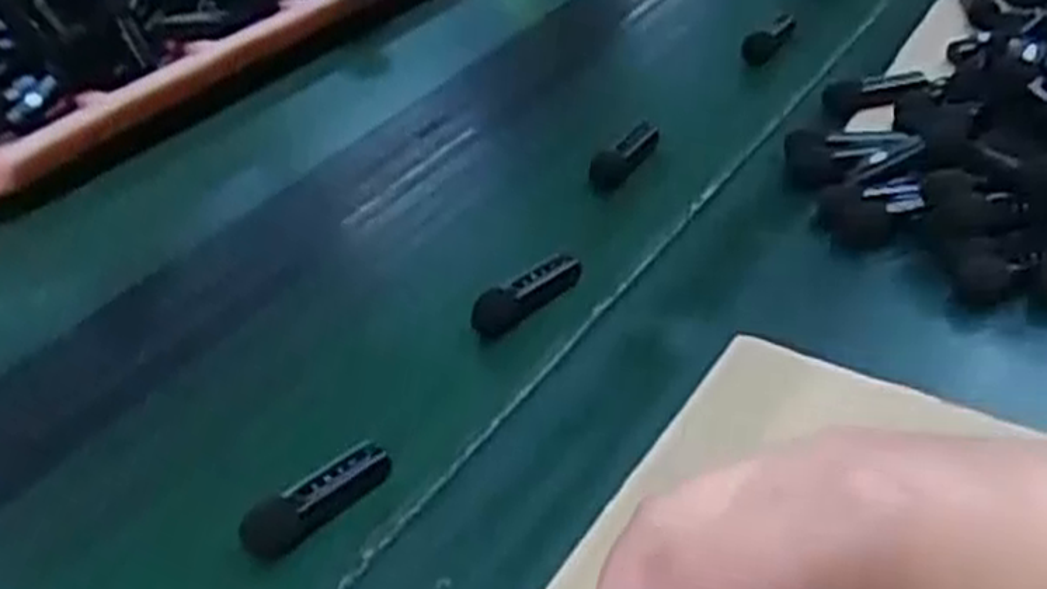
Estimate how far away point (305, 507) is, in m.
0.416
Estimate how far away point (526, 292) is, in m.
0.521
